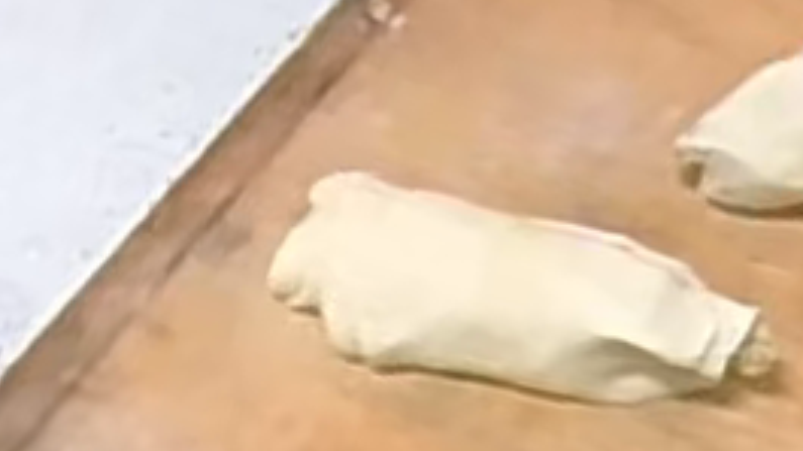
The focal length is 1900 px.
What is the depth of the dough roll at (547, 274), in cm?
51.9
